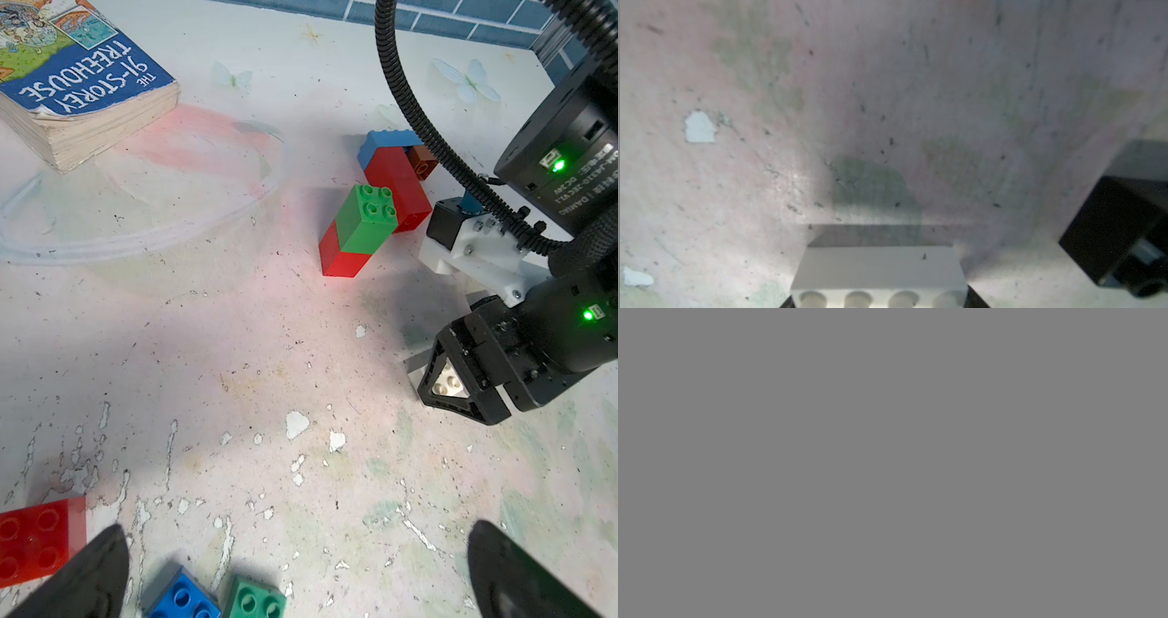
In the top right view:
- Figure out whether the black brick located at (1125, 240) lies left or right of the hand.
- Right
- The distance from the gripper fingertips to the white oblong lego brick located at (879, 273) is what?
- 0.9in
